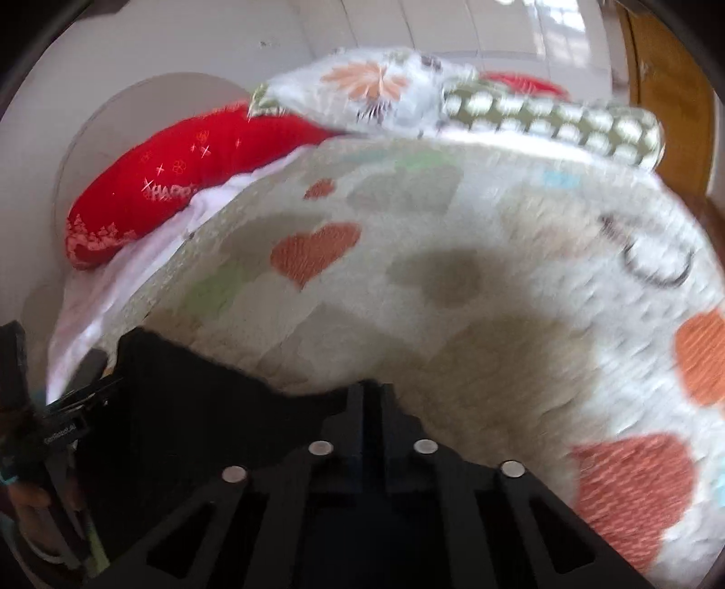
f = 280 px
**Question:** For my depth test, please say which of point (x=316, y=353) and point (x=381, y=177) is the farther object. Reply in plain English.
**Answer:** Point (x=381, y=177) is deeper.

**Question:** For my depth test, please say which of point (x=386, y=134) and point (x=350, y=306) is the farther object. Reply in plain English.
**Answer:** Point (x=386, y=134) is deeper.

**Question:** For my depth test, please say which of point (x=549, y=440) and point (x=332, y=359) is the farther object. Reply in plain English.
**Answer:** Point (x=332, y=359) is deeper.

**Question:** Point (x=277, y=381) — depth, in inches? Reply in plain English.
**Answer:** 6.4 inches or so.

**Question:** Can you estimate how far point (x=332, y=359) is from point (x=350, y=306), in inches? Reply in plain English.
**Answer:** Just about 1.6 inches.

